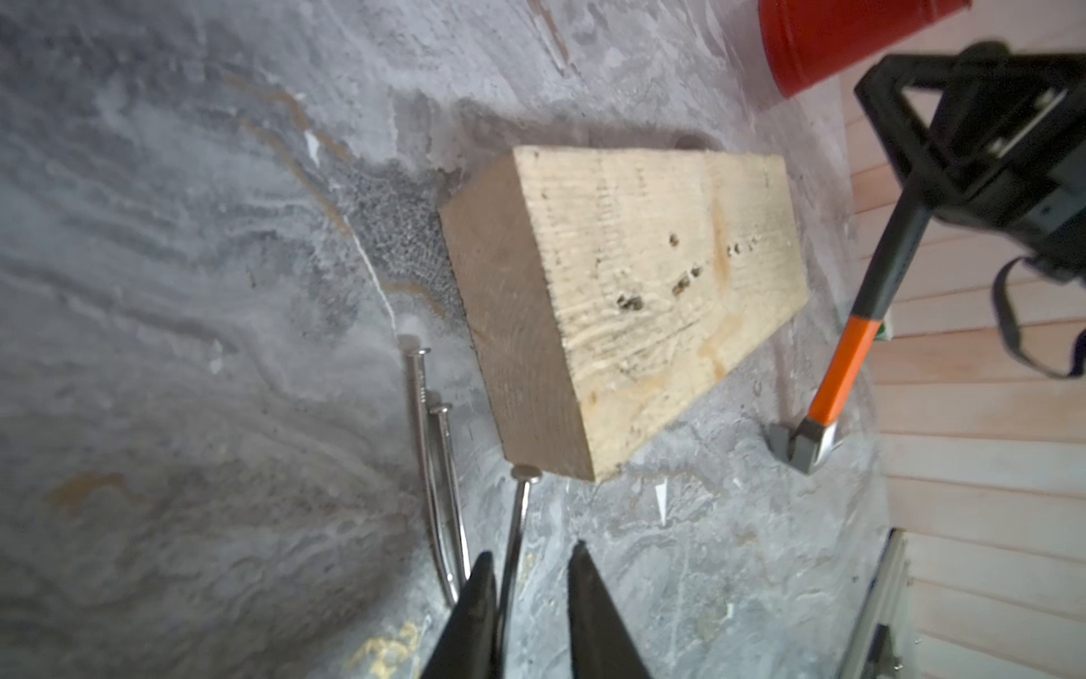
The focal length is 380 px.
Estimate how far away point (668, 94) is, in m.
0.211
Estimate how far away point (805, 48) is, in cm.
30.9
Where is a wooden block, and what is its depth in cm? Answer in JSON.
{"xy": [628, 262], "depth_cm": 10.9}
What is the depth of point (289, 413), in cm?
8.7
